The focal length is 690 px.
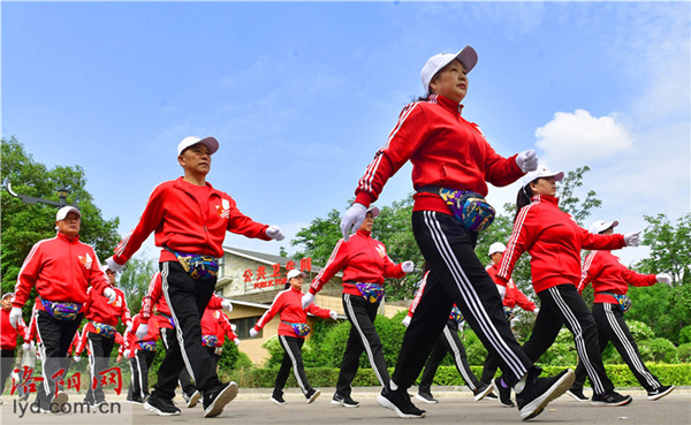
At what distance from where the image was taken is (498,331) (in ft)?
13.7

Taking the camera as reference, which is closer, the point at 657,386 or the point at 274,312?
the point at 657,386

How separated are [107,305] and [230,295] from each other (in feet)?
116

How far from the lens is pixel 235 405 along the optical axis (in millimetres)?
9742

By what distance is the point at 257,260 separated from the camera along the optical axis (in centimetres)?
4550

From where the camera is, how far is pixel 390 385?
5.12 metres

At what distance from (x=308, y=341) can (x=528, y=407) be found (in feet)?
72.5

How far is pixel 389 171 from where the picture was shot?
4.52m

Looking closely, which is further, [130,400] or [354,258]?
[130,400]

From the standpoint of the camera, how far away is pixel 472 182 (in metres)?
4.64

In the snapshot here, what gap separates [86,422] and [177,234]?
5.35ft

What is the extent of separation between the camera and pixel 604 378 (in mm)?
7348

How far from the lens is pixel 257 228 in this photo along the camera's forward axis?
6.39 meters

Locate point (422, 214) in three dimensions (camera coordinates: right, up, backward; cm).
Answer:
(50, -2, -452)

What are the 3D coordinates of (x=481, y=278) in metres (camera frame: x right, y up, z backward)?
(0.85, -0.41, -4.29)

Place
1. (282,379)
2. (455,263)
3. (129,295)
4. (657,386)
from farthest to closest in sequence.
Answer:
(129,295) → (282,379) → (657,386) → (455,263)

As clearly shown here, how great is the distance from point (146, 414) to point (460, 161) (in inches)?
176

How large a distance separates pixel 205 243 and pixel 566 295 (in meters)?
3.42

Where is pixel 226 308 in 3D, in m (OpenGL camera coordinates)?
(-2.05, -1.65, -11.83)

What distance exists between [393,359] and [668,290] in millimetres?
18270

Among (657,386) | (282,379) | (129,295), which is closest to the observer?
(657,386)

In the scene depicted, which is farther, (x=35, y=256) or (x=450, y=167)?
(x=35, y=256)

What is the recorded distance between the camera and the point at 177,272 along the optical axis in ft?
18.7
